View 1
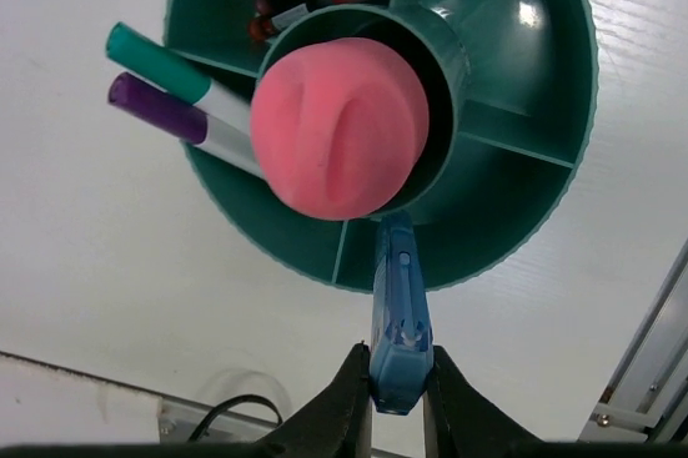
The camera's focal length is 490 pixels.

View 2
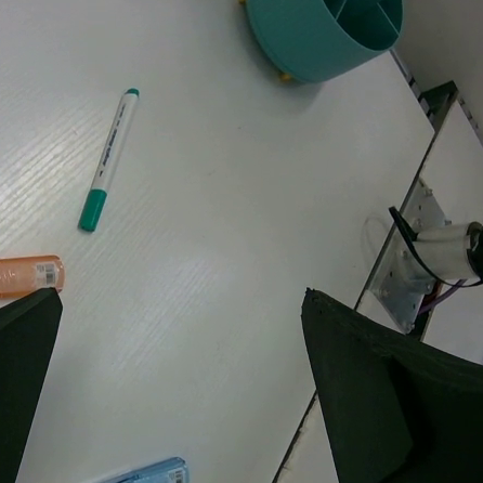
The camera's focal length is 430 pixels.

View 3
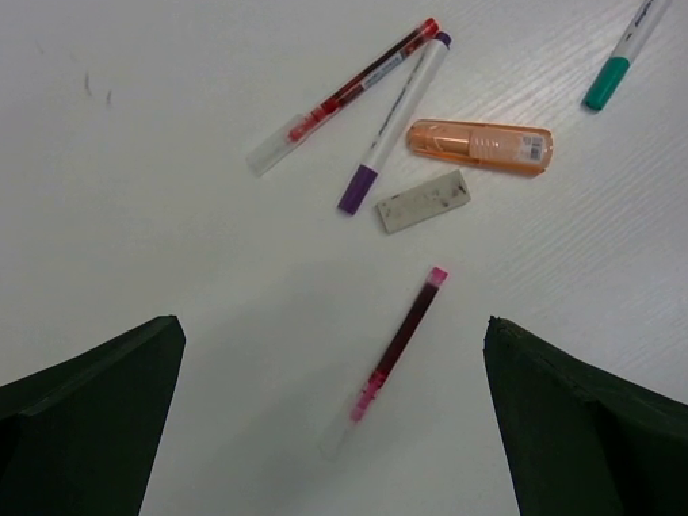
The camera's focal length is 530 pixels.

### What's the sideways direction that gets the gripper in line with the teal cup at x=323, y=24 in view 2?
right

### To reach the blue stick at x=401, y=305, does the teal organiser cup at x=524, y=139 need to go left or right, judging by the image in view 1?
left

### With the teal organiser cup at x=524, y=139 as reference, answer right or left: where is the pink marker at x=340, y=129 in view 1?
left

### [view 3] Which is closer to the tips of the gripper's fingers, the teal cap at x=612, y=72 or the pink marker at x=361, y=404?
pink marker

